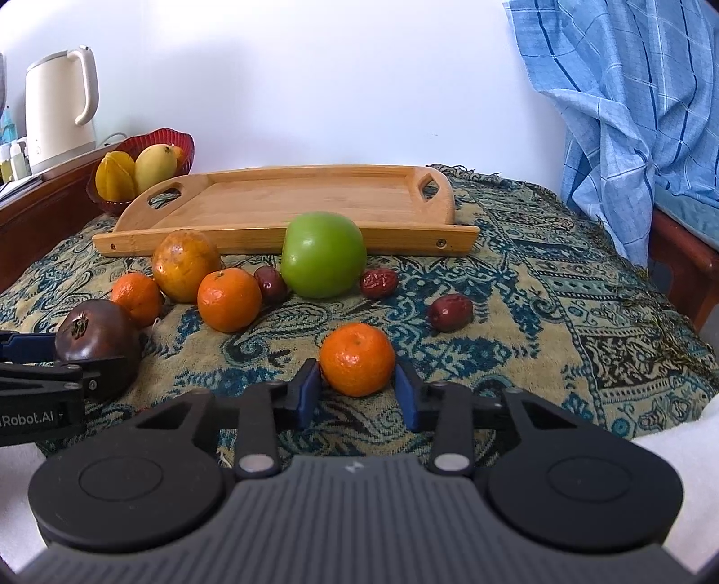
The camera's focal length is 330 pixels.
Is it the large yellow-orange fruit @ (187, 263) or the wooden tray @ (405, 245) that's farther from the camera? The wooden tray
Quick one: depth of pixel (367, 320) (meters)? ~0.207 metres
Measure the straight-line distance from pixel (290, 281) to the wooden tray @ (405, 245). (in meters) ~0.101 metres
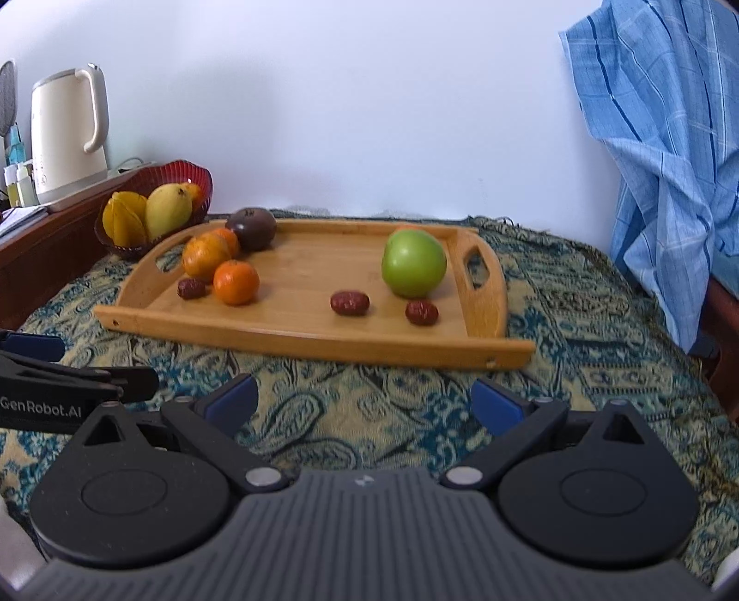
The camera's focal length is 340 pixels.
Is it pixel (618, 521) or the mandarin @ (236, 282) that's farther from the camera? The mandarin @ (236, 282)
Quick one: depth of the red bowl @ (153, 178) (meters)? ~0.535 metres
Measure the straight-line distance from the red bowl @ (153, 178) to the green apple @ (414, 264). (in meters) ~0.549 metres
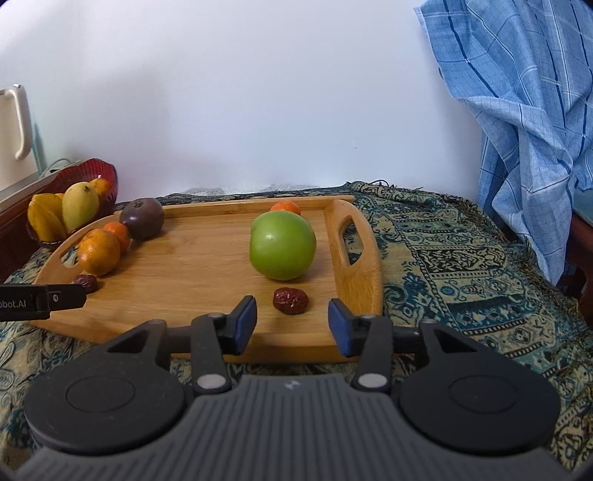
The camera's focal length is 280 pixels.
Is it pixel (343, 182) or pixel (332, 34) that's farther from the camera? Pixel (343, 182)
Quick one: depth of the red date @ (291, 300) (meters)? ~0.196 metres
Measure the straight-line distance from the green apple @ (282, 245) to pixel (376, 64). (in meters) ~0.466 metres
